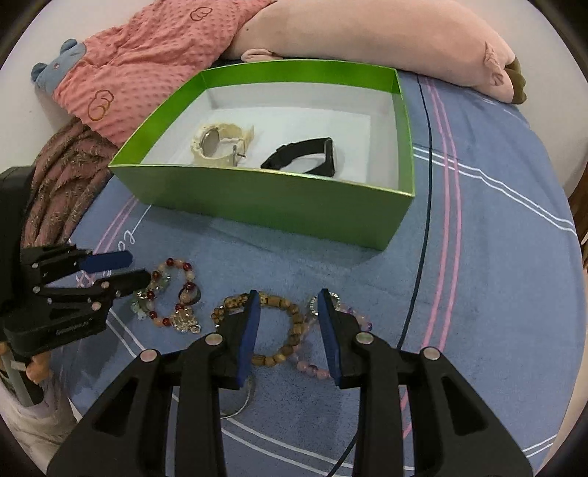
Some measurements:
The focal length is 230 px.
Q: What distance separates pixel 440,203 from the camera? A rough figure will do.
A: 19 cm
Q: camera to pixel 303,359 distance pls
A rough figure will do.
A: 14 cm
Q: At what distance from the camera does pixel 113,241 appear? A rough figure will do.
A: 22 cm
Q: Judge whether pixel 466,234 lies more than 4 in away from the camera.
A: yep
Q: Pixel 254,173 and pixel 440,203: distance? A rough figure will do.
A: 18 cm
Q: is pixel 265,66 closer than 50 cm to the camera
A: yep
